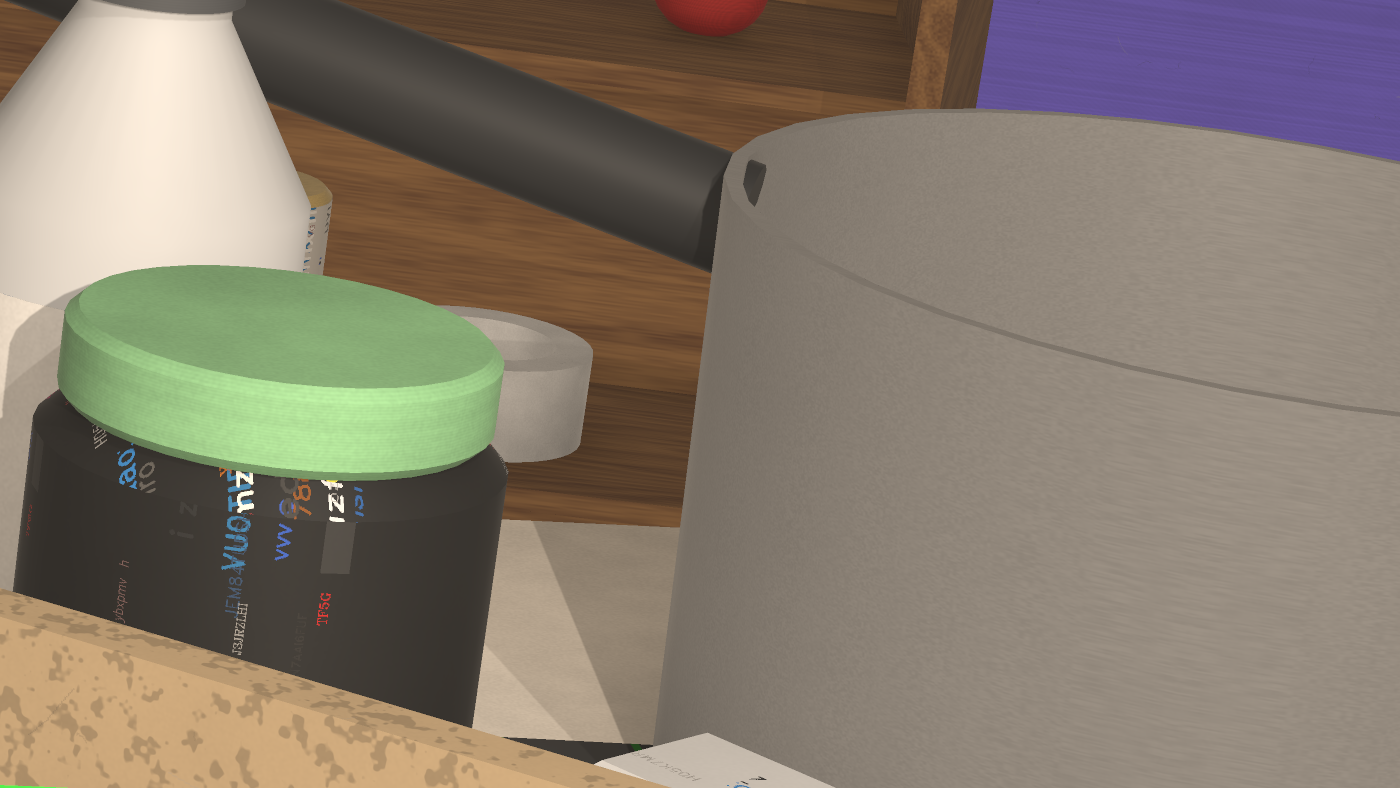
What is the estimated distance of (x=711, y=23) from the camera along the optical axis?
2.553 metres

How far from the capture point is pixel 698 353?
107.90 inches

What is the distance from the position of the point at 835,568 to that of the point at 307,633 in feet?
0.358

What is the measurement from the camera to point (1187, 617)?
82.8 centimetres

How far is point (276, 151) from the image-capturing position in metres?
0.865

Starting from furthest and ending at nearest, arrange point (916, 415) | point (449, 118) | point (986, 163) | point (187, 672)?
point (986, 163) → point (449, 118) → point (916, 415) → point (187, 672)

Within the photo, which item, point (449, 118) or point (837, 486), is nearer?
point (837, 486)

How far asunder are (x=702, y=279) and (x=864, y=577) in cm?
187.7

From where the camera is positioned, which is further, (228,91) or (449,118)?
(449,118)

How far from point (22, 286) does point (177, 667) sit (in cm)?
13.1

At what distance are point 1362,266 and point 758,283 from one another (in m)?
0.178

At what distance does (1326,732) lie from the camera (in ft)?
2.730

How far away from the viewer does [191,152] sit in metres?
0.849

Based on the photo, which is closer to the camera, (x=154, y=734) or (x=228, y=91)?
(x=154, y=734)

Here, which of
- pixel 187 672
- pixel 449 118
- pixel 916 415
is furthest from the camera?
pixel 449 118

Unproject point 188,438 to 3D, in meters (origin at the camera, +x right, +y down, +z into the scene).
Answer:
(-0.078, 0.007, 0.784)

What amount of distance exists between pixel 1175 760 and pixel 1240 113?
8.017 feet

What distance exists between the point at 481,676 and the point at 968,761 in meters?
0.161

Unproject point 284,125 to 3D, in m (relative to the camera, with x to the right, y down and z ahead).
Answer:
(-0.219, -0.141, 2.693)

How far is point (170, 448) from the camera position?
0.786 meters

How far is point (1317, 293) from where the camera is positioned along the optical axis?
39.74 inches

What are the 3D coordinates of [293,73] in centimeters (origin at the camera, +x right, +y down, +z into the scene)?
(-7.4, -5.8, 92.5)

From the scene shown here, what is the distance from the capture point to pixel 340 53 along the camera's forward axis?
36.36 inches
